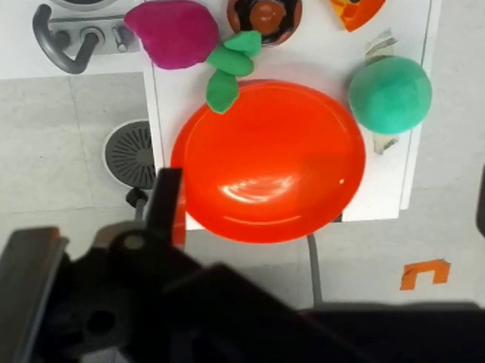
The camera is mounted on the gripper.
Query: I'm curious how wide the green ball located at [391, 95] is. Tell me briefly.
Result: Just about 2.7 inches.
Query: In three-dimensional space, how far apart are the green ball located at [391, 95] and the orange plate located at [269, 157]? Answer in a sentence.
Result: I get 5.5 inches.
